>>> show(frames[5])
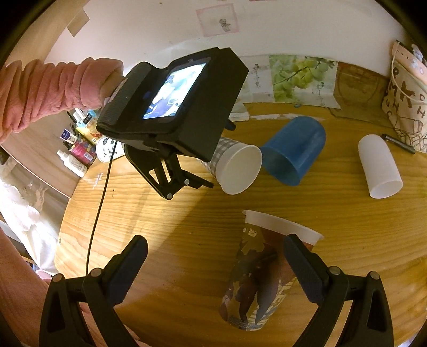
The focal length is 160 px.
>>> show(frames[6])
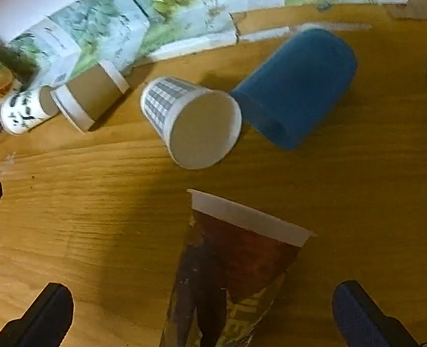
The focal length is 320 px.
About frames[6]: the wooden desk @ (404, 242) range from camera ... 7.7 inches.
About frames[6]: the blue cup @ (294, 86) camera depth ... 8.9 inches.
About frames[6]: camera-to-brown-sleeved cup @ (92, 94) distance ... 13.7 inches.
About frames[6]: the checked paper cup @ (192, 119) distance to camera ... 9.8 inches.
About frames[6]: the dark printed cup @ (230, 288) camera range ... 6.6 inches.
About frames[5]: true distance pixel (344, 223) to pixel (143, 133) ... 9.8 inches.
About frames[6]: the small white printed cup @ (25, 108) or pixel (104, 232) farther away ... The small white printed cup @ (25, 108).
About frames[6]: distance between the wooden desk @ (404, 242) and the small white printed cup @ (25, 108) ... 19.5 inches.
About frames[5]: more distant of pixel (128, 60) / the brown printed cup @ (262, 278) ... Pixel (128, 60).
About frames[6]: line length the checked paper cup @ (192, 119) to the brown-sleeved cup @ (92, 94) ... 6.6 inches.
